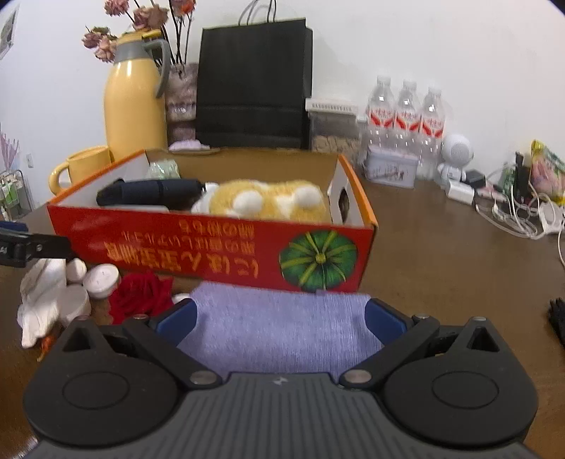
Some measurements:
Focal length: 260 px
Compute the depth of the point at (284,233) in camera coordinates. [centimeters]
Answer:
The point at (284,233) sits about 18.4 centimeters away.
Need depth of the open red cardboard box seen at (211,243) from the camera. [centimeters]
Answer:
The open red cardboard box seen at (211,243) sits about 19.5 centimeters away.
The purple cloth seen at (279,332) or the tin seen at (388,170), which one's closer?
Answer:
It's the purple cloth.
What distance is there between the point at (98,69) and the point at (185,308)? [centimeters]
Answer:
About 101.6 centimeters.
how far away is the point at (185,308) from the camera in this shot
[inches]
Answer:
Depth: 4.6 inches.
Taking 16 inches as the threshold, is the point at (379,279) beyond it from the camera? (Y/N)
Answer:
N
